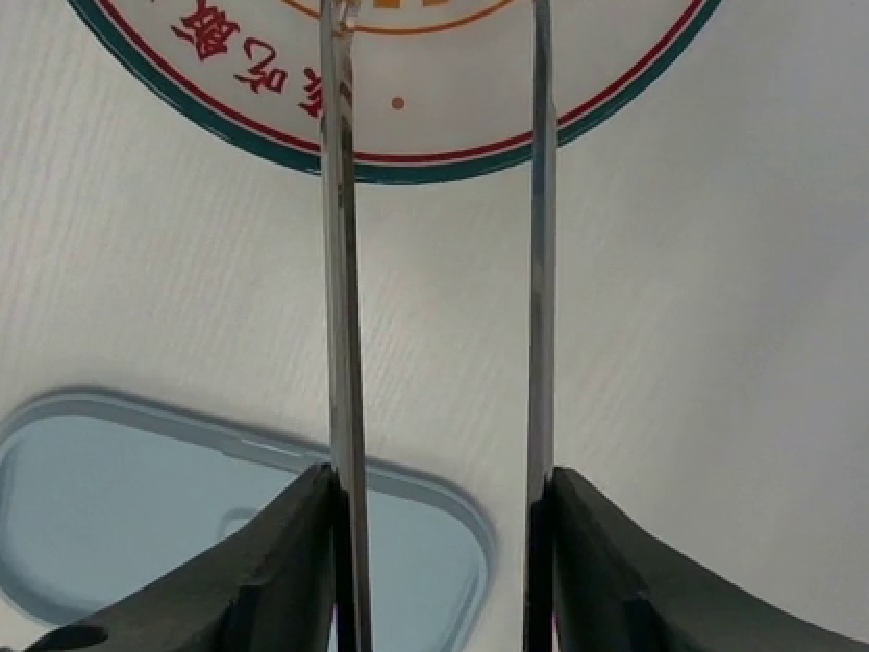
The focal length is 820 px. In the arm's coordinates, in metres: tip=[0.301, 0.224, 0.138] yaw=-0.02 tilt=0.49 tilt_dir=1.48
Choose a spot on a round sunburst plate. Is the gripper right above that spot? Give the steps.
Round sunburst plate: at (651, 34)
Spot straight below the gripper: (430, 288)
Gap right in the picture ≈ 0.062 m
Gap up in the picture ≈ 0.077 m
Picture right, in the arm's axes = (cos(yaw), sin(yaw)) = (cos(-0.02), sin(-0.02)) = (1.000, -0.020)
Picture up, in the arm's axes = (-sin(yaw), cos(yaw)) = (0.020, 1.000)
Move = gap right * picture right + gap up * picture up = 0.062 * (1.000, -0.020) + 0.077 * (0.020, 1.000) = (0.064, 0.076) m
Goal = tip + move = (0.301, 0.224) + (0.064, 0.076) = (0.365, 0.300) m
Length of the move = sqrt(0.064^2 + 0.076^2) = 0.099 m
Lined up (within 0.02 m)? 0.099 >= 0.02, so no
